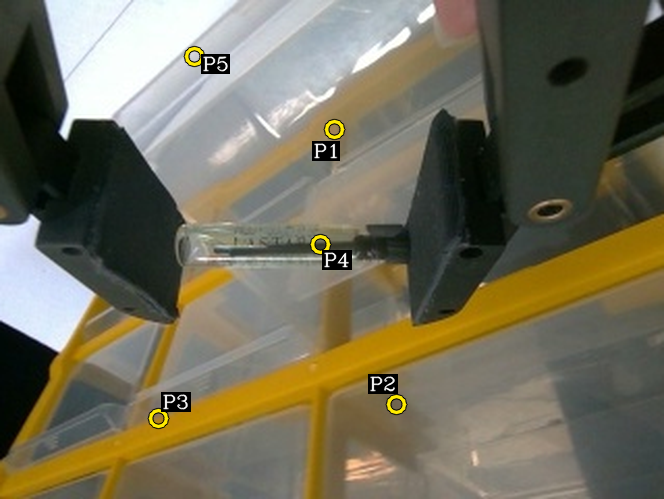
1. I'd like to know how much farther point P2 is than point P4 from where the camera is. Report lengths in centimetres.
4.9 centimeters
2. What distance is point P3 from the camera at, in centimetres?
20.5 centimeters
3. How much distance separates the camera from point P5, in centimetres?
29.5 centimeters
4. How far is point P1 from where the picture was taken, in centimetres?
30.1 centimeters
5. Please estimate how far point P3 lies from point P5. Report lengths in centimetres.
22.4 centimeters
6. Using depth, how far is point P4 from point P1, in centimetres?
22.4 centimeters
